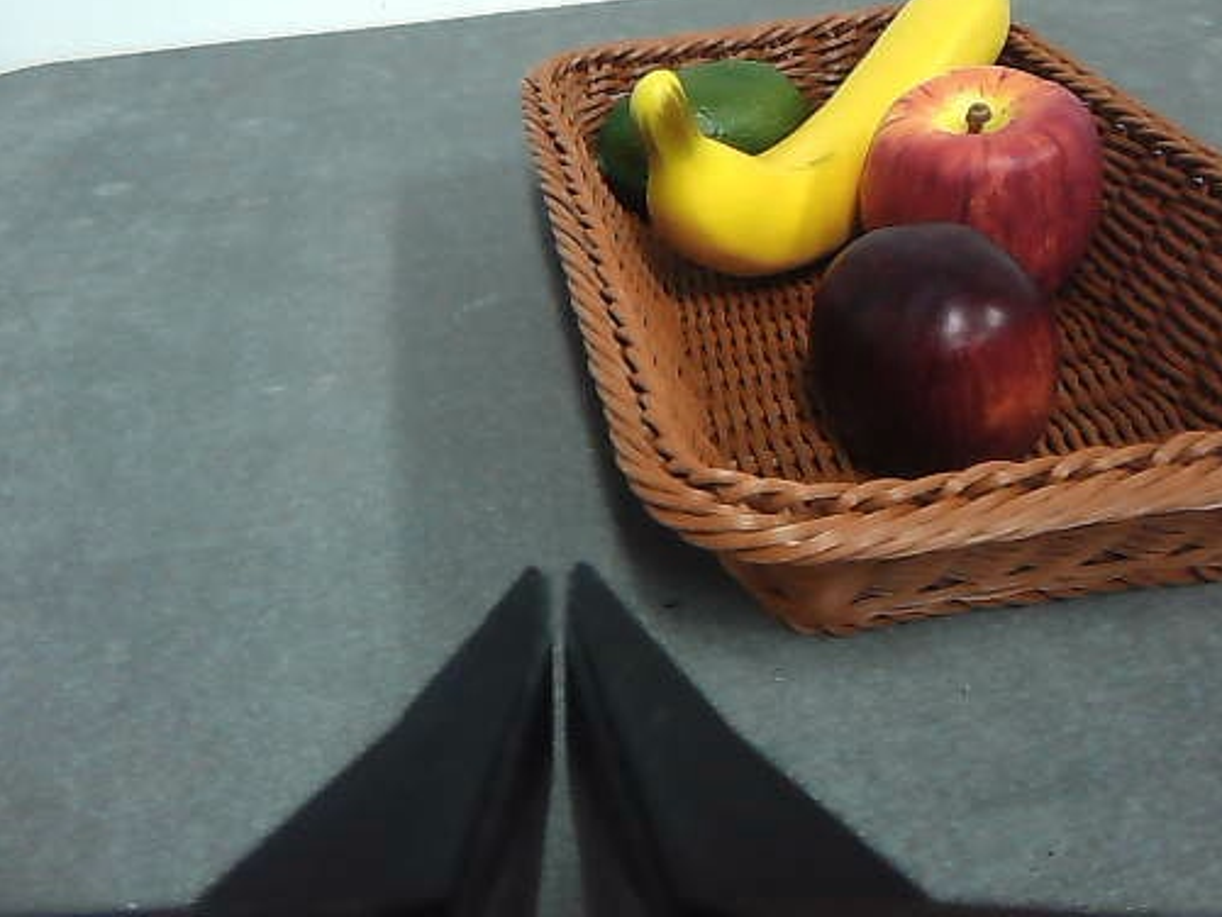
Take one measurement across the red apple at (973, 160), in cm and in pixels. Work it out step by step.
True size: about 6.7 cm
Edge pixels: (881, 128), (1102, 206)
Size in the image = sqrt((1102 - 881)^2 + (206 - 128)^2) = 234 px
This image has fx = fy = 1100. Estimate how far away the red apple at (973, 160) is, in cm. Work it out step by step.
Depth = focal length * true size / size in the image = 1100 * 6.7 / 234 = 31.5 cm
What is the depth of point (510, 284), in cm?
41.5
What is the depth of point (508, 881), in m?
0.09
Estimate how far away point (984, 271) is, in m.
0.27
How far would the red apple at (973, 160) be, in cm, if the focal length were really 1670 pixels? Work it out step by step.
Depth = focal length * true size / size in the image = 1670 * 6.7 / 234 = 47.8 cm
